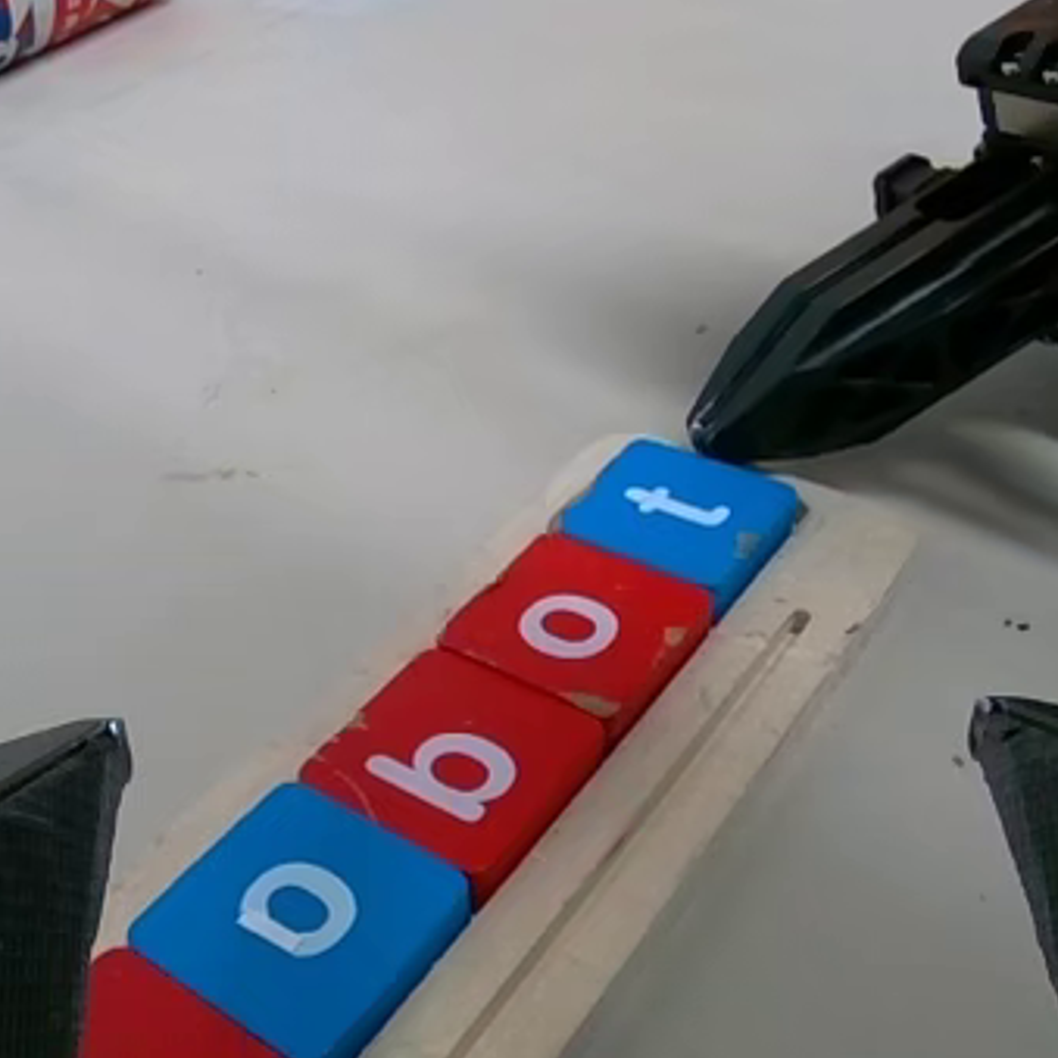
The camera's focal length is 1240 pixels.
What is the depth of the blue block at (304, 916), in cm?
15.7
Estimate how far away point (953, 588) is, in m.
0.195
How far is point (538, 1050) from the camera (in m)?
0.141
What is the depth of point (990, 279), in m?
0.197
